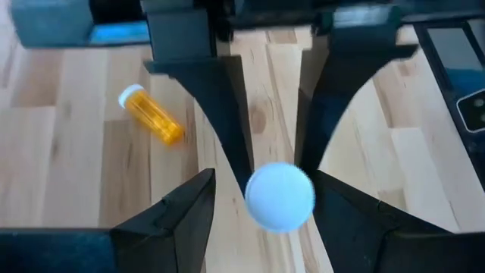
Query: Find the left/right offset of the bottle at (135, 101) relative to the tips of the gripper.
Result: 11.1 cm to the left, approximately.
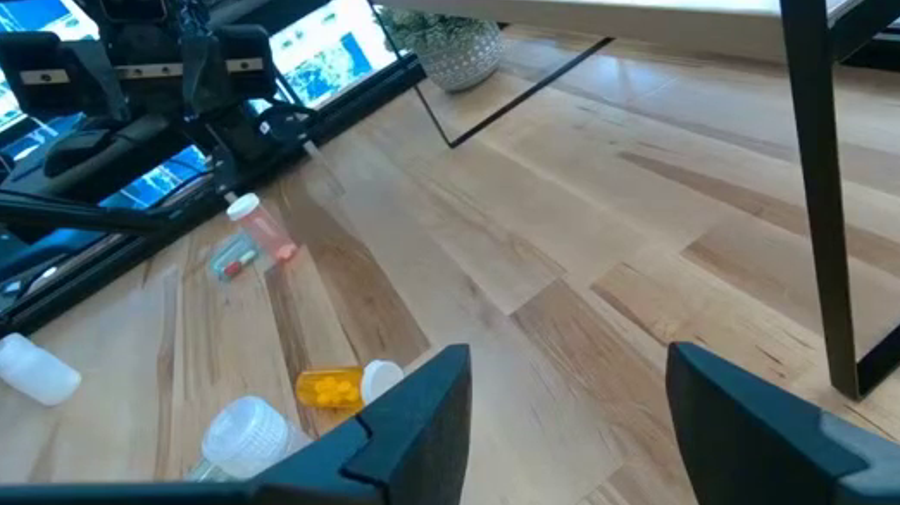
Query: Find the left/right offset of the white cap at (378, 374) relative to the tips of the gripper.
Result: 8.7 cm to the left, approximately.
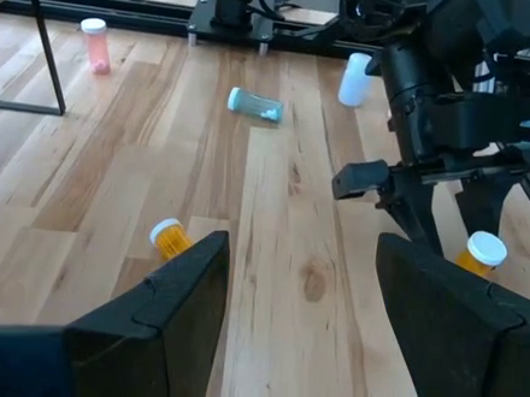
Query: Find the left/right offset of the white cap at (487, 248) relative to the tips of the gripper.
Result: 14.5 cm to the right, approximately.
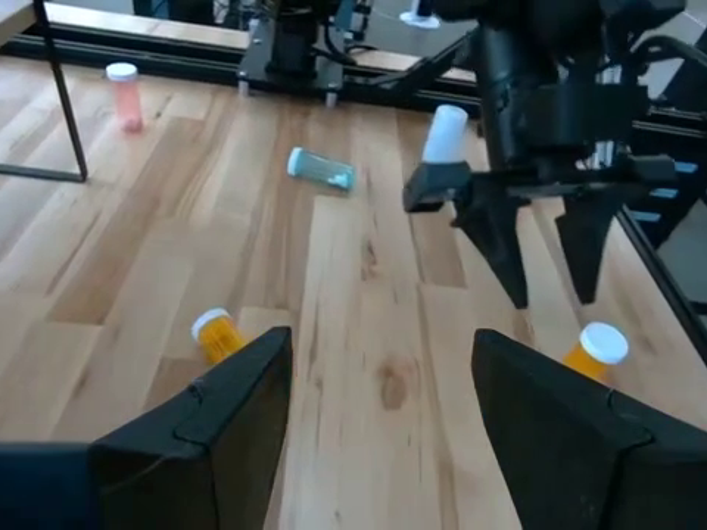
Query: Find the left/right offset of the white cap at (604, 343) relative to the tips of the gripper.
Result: 14.3 cm to the right, approximately.
